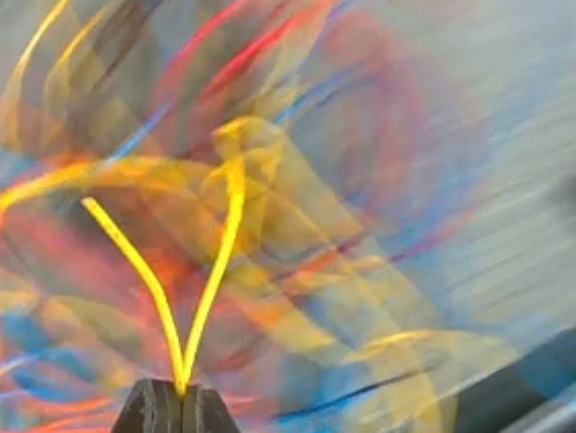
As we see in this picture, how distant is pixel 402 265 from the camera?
1.342ft

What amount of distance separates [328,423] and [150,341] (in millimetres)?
105

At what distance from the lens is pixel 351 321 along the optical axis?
382mm

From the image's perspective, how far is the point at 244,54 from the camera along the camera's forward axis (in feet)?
1.152

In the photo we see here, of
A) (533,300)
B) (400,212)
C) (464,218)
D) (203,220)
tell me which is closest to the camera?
(203,220)

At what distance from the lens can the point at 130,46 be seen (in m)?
0.312

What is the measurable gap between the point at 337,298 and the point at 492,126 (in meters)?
0.156

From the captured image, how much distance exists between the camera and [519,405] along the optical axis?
476mm

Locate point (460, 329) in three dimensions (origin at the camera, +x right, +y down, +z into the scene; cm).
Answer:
(9.1, 6.1, 43.7)

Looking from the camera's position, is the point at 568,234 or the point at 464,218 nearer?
the point at 464,218

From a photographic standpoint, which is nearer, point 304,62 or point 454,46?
point 304,62

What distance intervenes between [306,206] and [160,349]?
0.331 feet

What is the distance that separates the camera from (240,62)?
34.9 centimetres

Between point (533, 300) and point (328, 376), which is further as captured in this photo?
point (533, 300)

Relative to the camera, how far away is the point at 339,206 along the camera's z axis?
15.03 inches

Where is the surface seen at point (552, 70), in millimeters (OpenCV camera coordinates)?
(157, -86, 515)

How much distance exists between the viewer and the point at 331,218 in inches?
14.88

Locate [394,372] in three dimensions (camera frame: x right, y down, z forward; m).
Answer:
(0.052, 0.077, 0.399)

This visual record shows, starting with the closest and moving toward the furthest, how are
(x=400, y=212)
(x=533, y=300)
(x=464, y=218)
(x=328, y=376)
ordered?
(x=328, y=376) < (x=400, y=212) < (x=464, y=218) < (x=533, y=300)

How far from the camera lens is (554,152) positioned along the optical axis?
1.676ft

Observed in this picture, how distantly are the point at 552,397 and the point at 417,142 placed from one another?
7.47 inches

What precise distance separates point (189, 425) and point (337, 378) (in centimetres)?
26.4

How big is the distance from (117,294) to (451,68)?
9.33 inches
